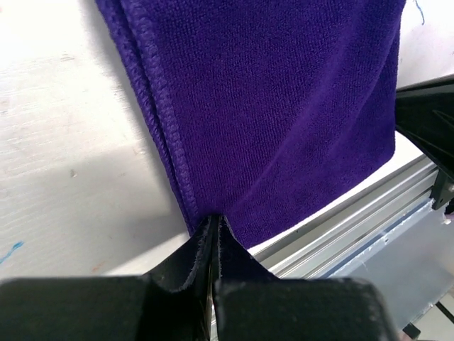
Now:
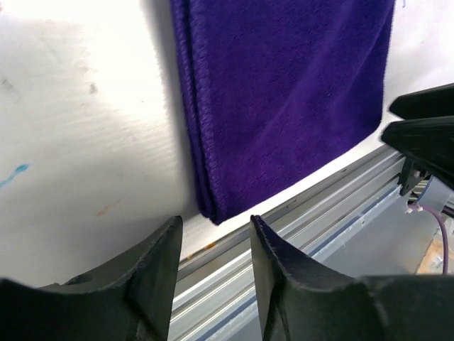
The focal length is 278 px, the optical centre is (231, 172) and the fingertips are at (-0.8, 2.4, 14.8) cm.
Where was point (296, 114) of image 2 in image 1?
[290, 163]
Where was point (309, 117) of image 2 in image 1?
[306, 162]
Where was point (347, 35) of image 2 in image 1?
[342, 82]
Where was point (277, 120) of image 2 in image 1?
[267, 173]
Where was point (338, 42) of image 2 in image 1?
[331, 90]
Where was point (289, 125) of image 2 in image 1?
[282, 174]
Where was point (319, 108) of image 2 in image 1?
[316, 154]
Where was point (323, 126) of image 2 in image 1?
[324, 168]
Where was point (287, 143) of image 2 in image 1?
[282, 190]
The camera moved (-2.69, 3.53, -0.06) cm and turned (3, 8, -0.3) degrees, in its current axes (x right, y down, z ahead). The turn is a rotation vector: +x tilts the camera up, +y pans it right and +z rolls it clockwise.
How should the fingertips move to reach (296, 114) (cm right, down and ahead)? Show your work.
Match in image 1: (290, 163)
Lens distortion: small
With the camera's turn undone = (290, 163) rotated by (-3, -8, 0.3) degrees = (250, 178)
Shift in y = 178 − 114 = 64 px
Pixels from centre = 178 − 172 = 6 px
Depth = (focal length × move down − pixels from centre × move ahead) / shift = (278 × 3.53 − 6 × (-0.06)) / 64 = (981.34 − (-0.36)) / 64 = 981.7 / 64 = 15.3 cm
Right of the camera = (x − centre x) × depth / focal length = (296 − 231) × 15.3 / 278 = 3.6 cm
Down from the camera = (y − centre y) × depth / focal length = (114 − 172) × 15.3 / 278 = -3.2 cm
Offset = (right, down, depth) − fingertips = (3.6, -3.2, 15.3) − (-0.8, 2.4, 14.8) = (4.4, -5.6, 0.5) cm
Between the fingers? no
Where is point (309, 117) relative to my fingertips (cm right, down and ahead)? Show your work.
Match in image 1: (306, 162)
Lens distortion: small
With the camera's turn undone = (306, 162) rotated by (-3, -8, 0.3) degrees = (266, 177)
Shift in y = 177 − 117 = 60 px
Pixels from centre = 177 − 172 = 5 px
Depth = (focal length × move down − pixels from centre × move ahead) / shift = (278 × 3.53 − 5 × (-0.06)) / 60 = (981.34 − (-0.3)) / 60 = 981.64 / 60 = 16.4 cm
Right of the camera = (x − centre x) × depth / focal length = (309 − 231) × 16.4 / 278 = 4.6 cm
Down from the camera = (y − centre y) × depth / focal length = (117 − 172) × 16.4 / 278 = -3.2 cm
Offset = (right, down, depth) − fingertips = (4.6, -3.2, 16.4) − (-0.8, 2.4, 14.8) = (5.4, -5.6, 1.6) cm
Between the fingers? no
